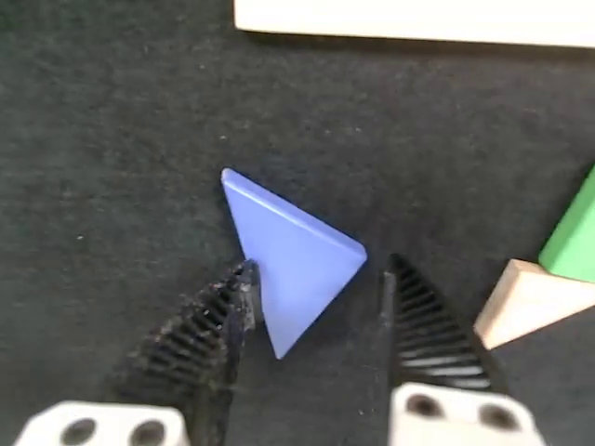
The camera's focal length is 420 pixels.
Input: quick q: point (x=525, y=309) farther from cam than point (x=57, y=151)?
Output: yep
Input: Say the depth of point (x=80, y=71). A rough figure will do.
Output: 102 mm
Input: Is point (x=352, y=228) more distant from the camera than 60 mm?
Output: yep
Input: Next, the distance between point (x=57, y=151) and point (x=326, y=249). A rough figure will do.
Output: 77 mm
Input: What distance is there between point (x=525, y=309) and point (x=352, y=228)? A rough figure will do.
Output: 62 mm
